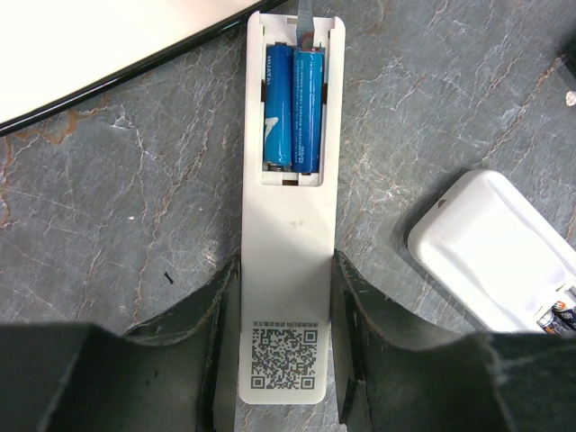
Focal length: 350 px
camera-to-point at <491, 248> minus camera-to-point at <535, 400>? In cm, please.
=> It's 10.8 centimetres deeper.
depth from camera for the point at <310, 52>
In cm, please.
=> It's 12.4 centimetres away.
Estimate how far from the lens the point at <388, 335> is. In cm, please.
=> The point at <388, 335> sits about 6.5 centimetres away.
